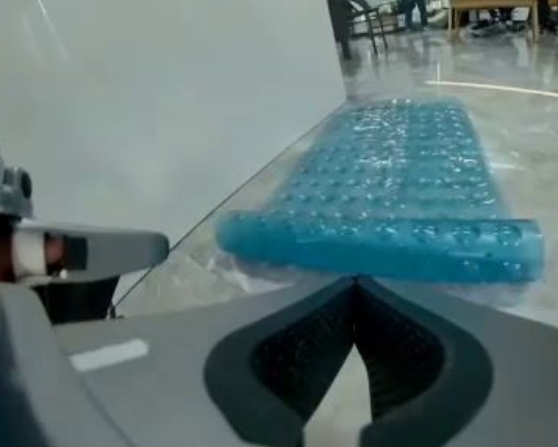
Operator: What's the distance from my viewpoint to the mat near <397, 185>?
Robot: 35.4 cm
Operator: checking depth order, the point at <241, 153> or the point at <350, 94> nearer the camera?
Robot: The point at <241, 153>
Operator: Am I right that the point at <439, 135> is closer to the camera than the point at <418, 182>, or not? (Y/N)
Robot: N
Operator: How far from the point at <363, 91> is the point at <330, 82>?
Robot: 22.0 cm
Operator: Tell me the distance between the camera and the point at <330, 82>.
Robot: 67.3 cm
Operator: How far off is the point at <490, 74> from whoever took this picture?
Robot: 55.9 cm
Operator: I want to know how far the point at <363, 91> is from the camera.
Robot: 80.1 cm
